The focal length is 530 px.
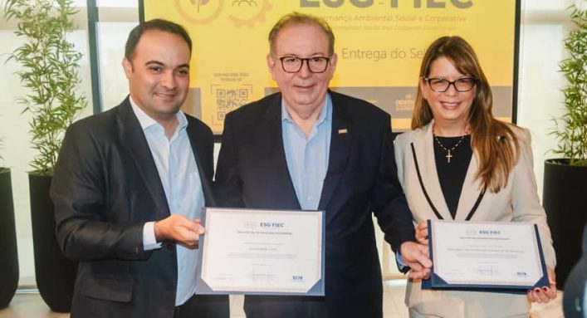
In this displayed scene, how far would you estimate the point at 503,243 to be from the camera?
2.00 m

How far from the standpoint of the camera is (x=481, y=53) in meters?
4.96

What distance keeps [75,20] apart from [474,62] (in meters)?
3.98

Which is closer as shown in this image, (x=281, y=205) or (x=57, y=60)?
(x=281, y=205)

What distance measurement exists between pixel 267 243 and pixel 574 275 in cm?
146

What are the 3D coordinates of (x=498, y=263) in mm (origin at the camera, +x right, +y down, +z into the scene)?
(767, 391, 1967)

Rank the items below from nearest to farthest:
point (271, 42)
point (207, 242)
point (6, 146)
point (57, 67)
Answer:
point (207, 242)
point (271, 42)
point (57, 67)
point (6, 146)

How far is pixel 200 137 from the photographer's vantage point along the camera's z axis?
2420 mm

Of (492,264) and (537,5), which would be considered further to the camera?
(537,5)

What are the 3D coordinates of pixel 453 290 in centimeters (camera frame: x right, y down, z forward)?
(65, 53, 213)

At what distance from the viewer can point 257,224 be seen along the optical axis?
198cm

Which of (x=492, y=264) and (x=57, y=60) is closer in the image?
(x=492, y=264)

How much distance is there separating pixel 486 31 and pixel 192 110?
286 cm

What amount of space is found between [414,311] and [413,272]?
28 cm

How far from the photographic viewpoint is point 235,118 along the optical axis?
7.81 feet

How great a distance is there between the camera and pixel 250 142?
2297 mm

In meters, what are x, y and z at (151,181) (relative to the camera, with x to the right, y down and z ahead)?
(-0.56, 0.09, 2.08)

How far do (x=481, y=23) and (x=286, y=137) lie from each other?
3.37 metres

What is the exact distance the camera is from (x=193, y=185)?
89.1 inches

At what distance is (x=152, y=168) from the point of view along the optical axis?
6.87 ft

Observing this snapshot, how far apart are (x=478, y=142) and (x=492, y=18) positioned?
10.4ft

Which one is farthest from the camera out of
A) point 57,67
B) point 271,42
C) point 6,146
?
point 6,146

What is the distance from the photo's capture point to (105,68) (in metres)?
5.06
